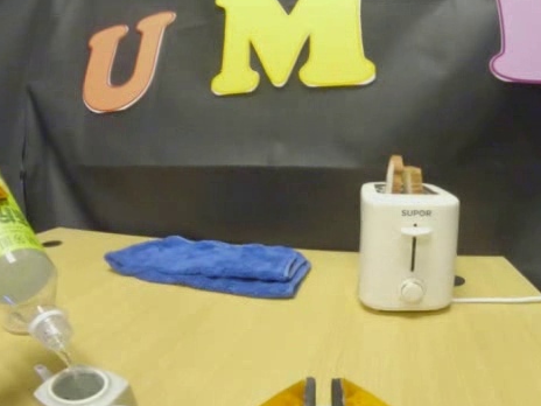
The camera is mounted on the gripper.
Checking: how far is the point at 79,170 from my camera right now, in cm? No need to be exact. Answer: roughly 98 cm
Checking: how far is the point at 294,98 from my camera right now, in cm? No need to be exact. Answer: roughly 71 cm
Checking: how far is the point at 286,217 from my camera right now, in cm? No need to be exact. Answer: roughly 75 cm
